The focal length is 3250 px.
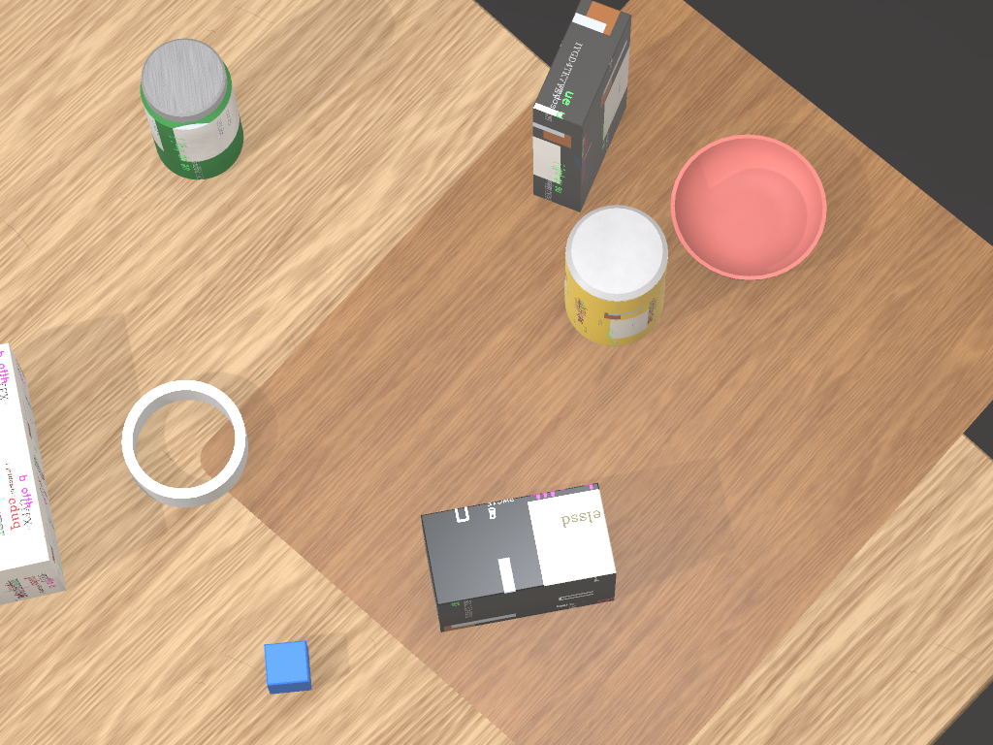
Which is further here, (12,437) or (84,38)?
(84,38)

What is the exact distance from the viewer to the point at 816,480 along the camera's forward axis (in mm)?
2400

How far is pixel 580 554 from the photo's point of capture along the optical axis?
2.30 meters

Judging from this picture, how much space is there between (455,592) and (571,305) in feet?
0.80

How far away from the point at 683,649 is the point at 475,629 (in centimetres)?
15.2

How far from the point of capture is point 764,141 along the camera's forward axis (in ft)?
8.05

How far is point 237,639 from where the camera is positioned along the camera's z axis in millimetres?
2369

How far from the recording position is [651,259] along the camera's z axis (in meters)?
2.34

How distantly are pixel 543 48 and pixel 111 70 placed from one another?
2.627 ft

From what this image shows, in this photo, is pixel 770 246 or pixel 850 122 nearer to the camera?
pixel 770 246

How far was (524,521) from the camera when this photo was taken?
231.0 cm

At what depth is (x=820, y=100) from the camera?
320.8 cm

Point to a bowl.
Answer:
(749, 207)

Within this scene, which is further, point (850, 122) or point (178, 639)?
point (850, 122)

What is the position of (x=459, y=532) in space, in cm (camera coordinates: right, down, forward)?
(-2.7, 11.3, 230.8)

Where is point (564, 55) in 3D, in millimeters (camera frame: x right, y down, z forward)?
(49, -226, 2324)

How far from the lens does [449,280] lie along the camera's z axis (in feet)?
8.05

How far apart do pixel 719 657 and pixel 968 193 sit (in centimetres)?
94.9
